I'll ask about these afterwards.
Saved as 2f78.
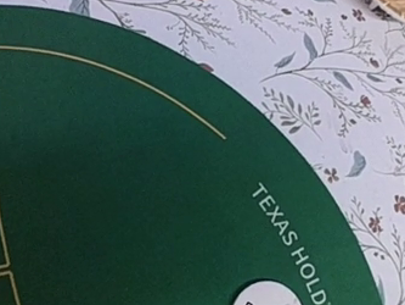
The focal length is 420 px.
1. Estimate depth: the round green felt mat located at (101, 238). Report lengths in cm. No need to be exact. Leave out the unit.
22
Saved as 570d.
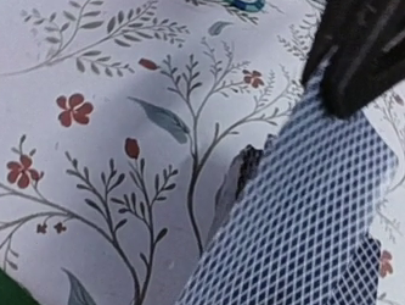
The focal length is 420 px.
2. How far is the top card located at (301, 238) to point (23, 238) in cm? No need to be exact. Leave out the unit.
9
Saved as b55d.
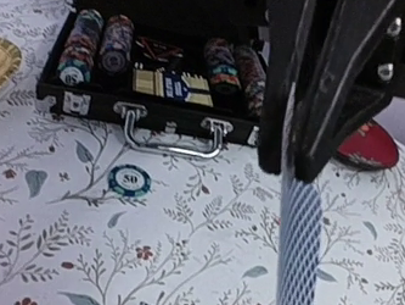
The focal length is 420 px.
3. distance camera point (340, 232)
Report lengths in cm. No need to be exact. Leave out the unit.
41
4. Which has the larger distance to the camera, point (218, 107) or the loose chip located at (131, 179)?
point (218, 107)
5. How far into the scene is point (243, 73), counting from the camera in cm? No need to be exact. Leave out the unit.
54
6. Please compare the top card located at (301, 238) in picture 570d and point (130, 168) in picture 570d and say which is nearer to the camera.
top card located at (301, 238) in picture 570d
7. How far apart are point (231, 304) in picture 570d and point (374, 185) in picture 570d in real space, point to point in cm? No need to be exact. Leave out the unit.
6
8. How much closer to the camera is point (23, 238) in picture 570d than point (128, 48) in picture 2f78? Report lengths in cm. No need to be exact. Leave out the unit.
14
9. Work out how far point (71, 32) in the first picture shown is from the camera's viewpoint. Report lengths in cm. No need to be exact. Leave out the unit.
26
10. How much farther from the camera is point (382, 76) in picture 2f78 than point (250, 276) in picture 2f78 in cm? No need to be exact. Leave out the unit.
12
